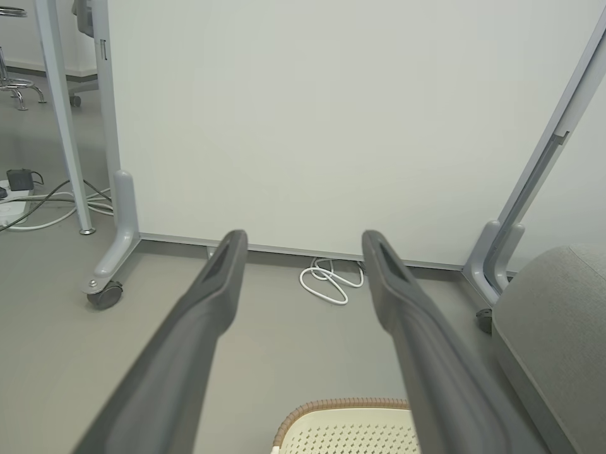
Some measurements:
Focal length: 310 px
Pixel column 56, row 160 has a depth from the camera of 126.1 centimeters.
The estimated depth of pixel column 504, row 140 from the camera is 70.4 centimeters.
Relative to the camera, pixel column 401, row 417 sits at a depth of 43.9 centimeters.
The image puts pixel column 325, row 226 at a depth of 81.1 centimeters.
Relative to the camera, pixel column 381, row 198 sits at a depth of 77.4 centimeters.
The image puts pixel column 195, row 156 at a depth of 70.2 centimeters.
